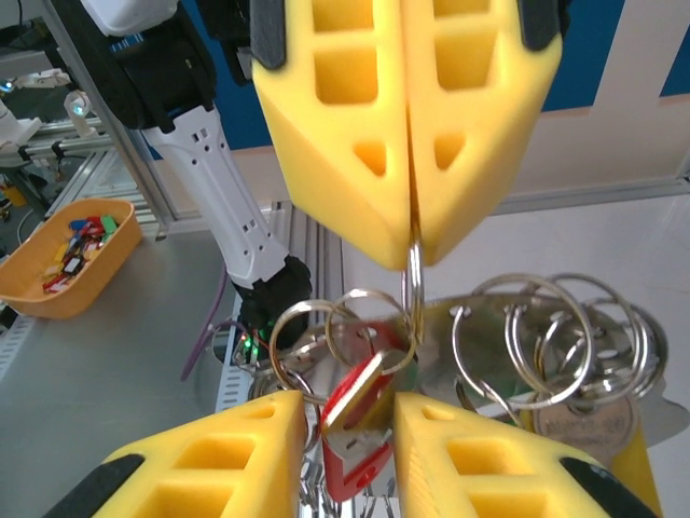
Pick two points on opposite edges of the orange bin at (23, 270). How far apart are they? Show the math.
Actual size ≈ 25.0 cm
Edge pixels: (19, 311), (128, 202)
Size in pixels = sqrt((128 - 19)^2 + (311 - 202)^2) = 154 px
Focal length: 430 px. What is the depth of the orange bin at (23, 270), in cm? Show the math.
Distance = focal length * actual size / size in pixels = 430 * 25.0 / 154 = 69.8 cm
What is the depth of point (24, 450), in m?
0.531
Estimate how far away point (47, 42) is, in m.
0.695
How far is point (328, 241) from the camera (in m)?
0.743
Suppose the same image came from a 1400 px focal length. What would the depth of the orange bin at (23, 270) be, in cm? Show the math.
Distance = focal length * actual size / size in pixels = 1400 * 25.0 / 154 = 227.3 cm
